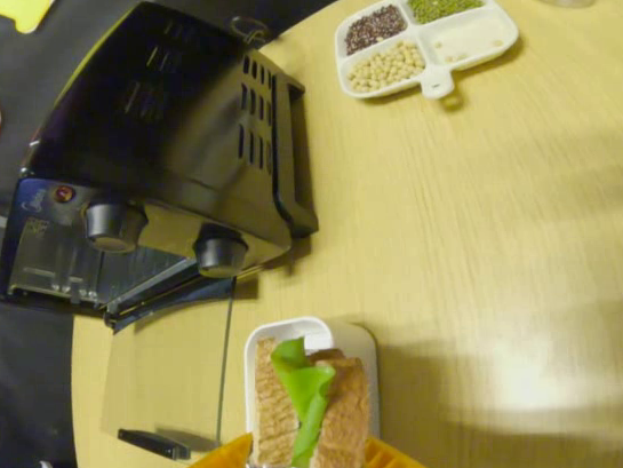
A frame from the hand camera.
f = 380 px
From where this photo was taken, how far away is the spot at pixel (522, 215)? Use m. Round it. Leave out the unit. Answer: 0.18
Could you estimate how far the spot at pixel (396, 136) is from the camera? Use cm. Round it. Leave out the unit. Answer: 26
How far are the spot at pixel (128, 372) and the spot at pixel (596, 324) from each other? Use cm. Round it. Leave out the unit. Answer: 56
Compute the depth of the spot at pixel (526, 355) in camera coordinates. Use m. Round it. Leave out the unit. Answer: 0.15
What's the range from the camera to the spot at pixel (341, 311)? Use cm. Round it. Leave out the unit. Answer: 24
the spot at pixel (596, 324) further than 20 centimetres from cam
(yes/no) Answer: No.
